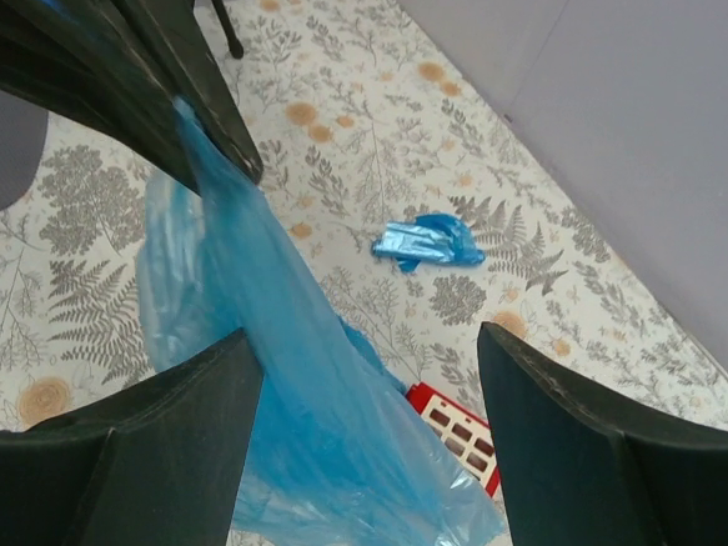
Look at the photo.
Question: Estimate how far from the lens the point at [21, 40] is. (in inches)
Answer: 4 inches

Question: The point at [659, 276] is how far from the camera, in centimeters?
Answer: 54 centimeters

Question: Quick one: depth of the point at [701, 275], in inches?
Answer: 20 inches

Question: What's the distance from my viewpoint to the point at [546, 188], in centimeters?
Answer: 60 centimeters

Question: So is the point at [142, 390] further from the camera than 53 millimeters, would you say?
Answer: Yes

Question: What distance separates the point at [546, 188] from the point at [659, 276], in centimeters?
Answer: 17 centimeters

